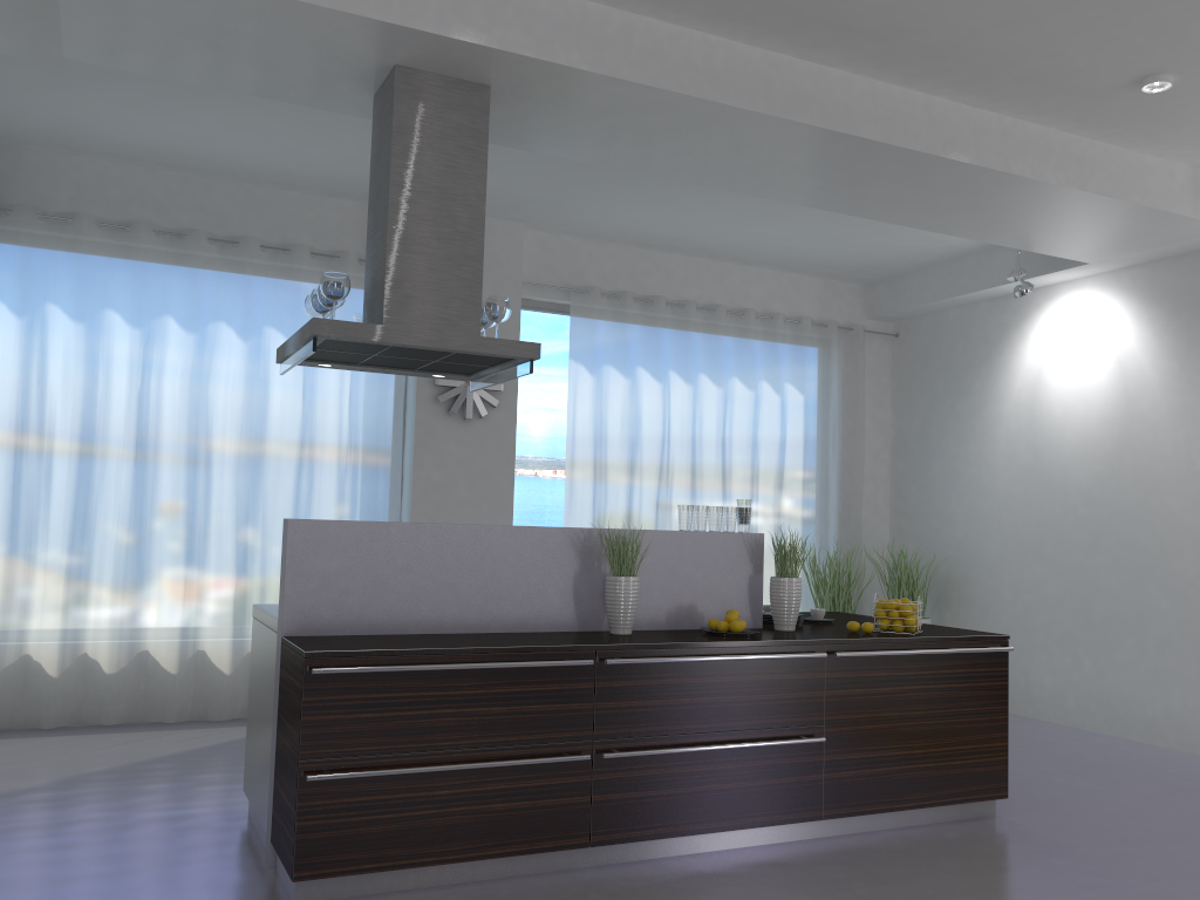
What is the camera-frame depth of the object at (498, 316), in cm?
468.2
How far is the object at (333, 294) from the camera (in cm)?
432.5
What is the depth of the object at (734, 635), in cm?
457.4
